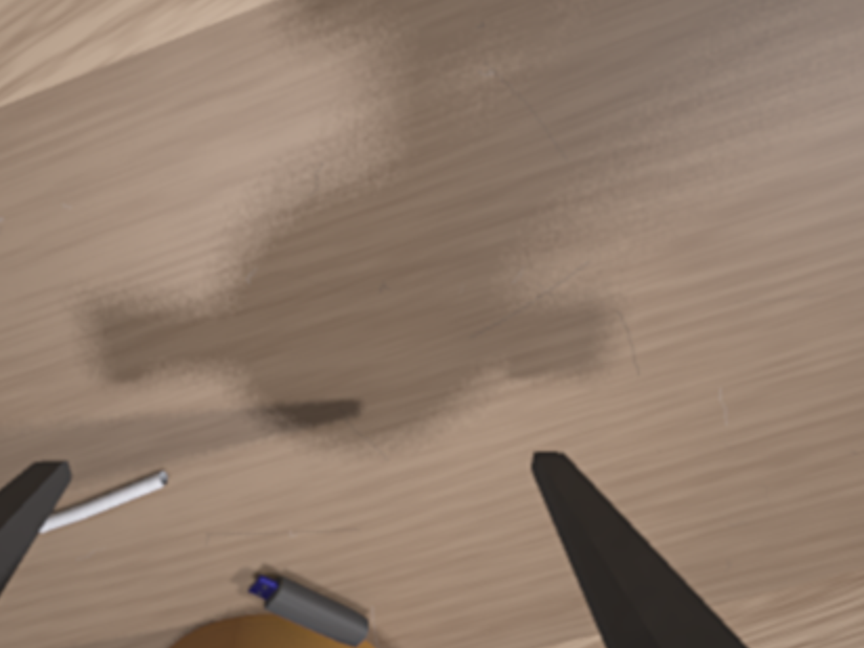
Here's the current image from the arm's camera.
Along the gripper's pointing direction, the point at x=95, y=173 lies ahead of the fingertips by 0.03 m.
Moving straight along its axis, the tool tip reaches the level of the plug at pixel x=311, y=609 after 0.02 m.
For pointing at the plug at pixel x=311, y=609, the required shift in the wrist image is down.
